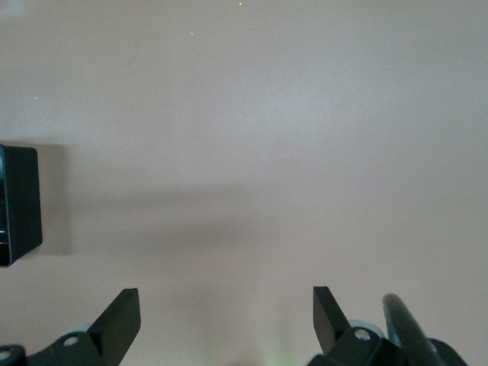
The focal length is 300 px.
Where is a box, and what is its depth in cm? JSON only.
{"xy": [19, 204], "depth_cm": 58.7}
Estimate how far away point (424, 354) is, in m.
0.091
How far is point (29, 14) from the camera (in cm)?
60.7
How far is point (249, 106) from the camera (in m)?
0.625
